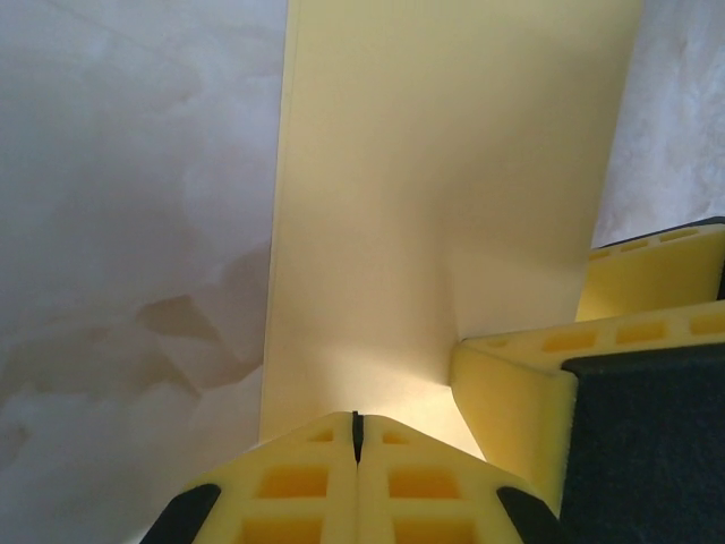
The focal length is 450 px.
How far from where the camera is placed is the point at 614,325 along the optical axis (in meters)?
0.084

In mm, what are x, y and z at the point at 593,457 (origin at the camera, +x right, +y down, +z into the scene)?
(38, 29, 71)

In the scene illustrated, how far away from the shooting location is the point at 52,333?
0.220 feet

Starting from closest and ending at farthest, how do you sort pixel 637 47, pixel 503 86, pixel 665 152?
pixel 503 86
pixel 637 47
pixel 665 152

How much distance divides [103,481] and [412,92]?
0.100 meters

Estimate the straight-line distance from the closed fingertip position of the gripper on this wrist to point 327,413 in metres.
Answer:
0.014

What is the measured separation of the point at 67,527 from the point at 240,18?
91 millimetres

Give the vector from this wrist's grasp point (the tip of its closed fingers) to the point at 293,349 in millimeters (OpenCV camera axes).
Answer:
(-14, -18, 2)

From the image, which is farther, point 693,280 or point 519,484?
point 693,280

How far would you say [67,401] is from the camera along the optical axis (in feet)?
0.231

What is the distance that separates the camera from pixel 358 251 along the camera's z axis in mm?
101

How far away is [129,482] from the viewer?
80mm

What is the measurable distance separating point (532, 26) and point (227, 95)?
0.095m

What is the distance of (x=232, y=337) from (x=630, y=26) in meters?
0.175

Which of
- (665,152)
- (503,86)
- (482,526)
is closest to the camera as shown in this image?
(482,526)

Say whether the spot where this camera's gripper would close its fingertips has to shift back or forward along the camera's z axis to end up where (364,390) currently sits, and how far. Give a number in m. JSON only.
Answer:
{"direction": "forward", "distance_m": 0.017}

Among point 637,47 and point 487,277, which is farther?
point 637,47

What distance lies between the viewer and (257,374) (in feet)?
0.301

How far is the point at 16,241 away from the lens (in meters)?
0.062

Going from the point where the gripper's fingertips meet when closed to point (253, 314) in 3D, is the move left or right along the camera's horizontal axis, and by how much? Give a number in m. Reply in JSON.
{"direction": "left", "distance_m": 0.021}

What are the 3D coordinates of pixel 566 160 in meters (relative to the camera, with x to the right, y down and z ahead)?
(0.072, -0.039, 0.151)

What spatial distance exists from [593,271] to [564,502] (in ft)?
0.285

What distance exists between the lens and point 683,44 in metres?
0.193

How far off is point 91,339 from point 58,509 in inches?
1.16

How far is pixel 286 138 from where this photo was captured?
84 mm

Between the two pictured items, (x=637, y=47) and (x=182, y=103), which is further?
(x=637, y=47)

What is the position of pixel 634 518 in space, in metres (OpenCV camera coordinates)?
(0.044, 0.038, 0.069)
